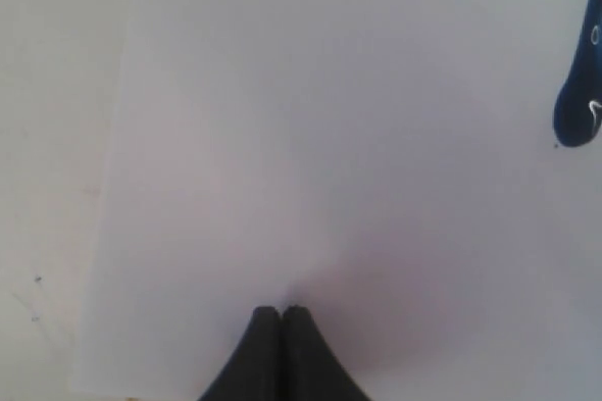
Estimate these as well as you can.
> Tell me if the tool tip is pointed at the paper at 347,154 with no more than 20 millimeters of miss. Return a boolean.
false
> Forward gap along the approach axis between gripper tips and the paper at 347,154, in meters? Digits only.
0.028
